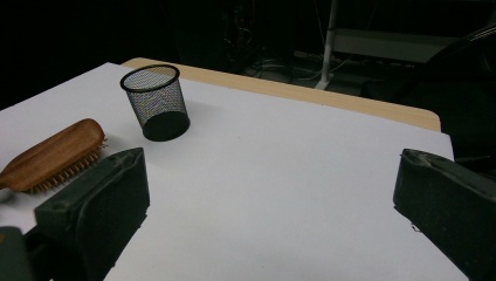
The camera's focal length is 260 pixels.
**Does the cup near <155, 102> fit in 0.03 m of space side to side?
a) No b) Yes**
a)

